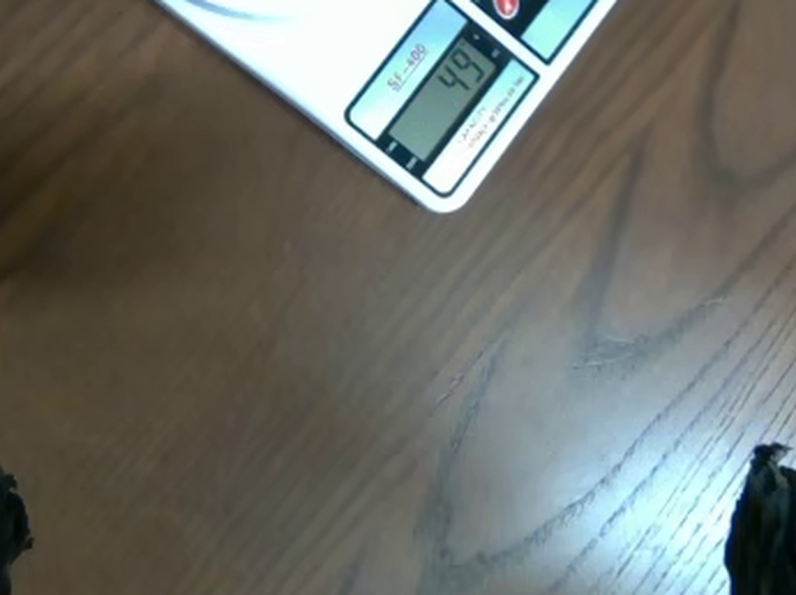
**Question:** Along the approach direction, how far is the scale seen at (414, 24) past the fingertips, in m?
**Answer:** ~0.245 m

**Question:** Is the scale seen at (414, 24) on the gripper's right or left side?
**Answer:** Right

